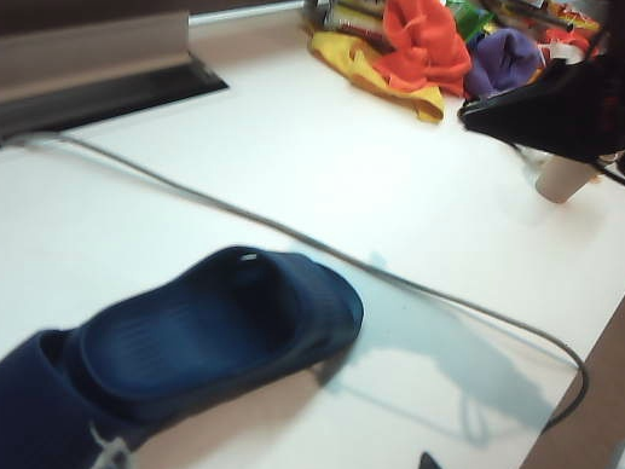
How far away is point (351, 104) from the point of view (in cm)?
83.0

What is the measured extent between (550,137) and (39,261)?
42.2cm

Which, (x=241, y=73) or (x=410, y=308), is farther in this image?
(x=241, y=73)

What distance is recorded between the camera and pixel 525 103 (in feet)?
1.175

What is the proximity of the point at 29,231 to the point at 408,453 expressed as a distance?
0.391 m

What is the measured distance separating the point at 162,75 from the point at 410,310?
44.3 centimetres

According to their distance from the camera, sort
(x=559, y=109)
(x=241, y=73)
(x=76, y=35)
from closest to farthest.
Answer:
(x=559, y=109) < (x=76, y=35) < (x=241, y=73)

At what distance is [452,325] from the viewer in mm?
589

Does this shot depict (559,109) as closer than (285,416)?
Yes

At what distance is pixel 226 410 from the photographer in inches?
17.54

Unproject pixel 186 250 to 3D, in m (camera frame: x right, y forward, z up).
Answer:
(-0.124, 0.545, -0.016)

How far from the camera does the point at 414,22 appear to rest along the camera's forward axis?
0.873 m

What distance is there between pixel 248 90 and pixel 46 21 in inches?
9.95

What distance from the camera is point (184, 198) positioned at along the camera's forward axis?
59.2 cm

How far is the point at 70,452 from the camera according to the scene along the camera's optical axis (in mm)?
328

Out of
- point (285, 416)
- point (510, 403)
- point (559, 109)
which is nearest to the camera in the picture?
point (559, 109)

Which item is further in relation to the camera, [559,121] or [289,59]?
[289,59]

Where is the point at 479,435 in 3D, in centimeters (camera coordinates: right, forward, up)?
(15.5, 50.4, -18.8)

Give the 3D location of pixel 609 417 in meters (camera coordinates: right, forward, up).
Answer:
(0.823, 1.493, -0.507)

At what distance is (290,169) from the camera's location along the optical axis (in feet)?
2.236

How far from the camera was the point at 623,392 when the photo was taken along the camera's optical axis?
1576mm

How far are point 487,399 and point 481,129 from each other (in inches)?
11.46

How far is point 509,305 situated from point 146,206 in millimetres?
422
